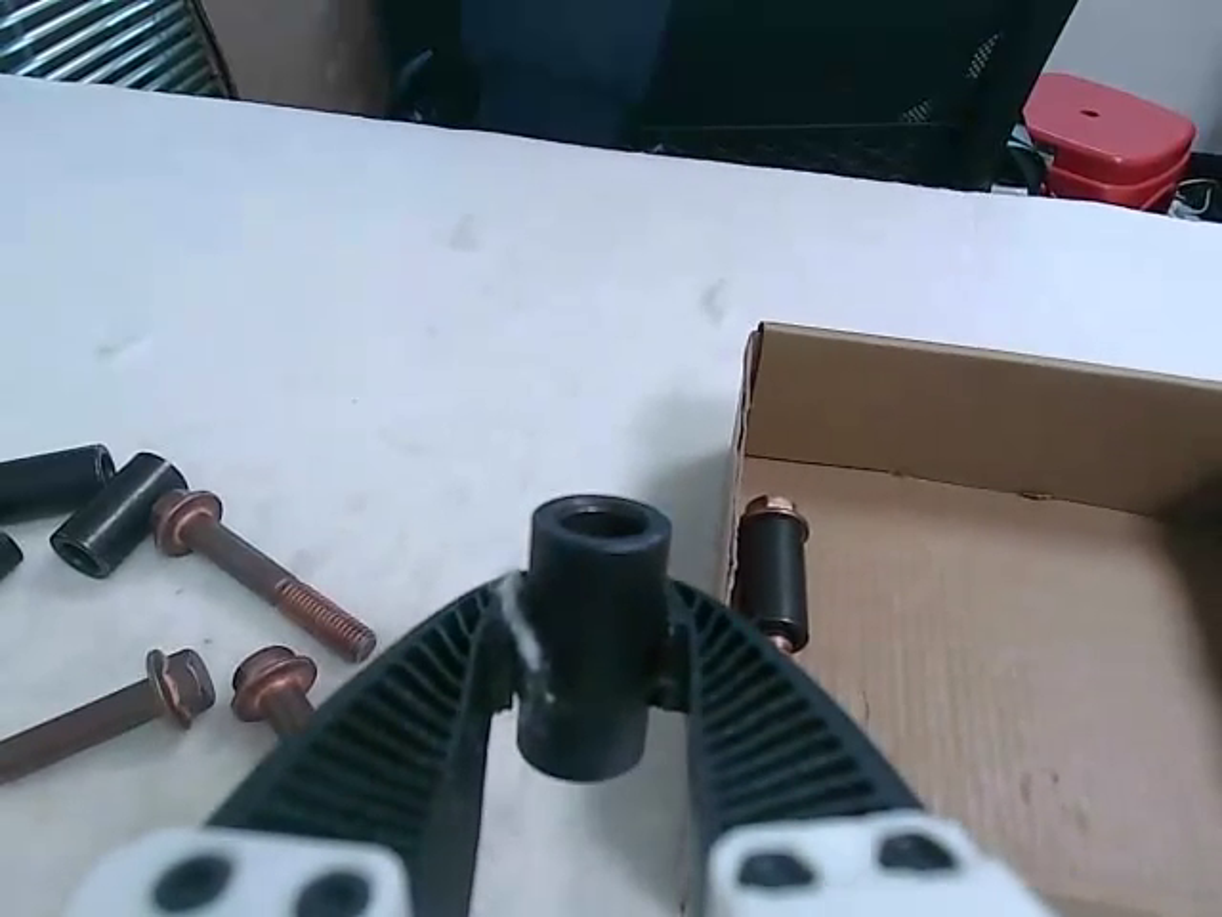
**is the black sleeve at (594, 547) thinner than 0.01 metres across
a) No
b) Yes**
a

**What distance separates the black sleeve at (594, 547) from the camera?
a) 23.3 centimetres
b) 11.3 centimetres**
b

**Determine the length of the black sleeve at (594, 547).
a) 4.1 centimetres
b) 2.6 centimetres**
a

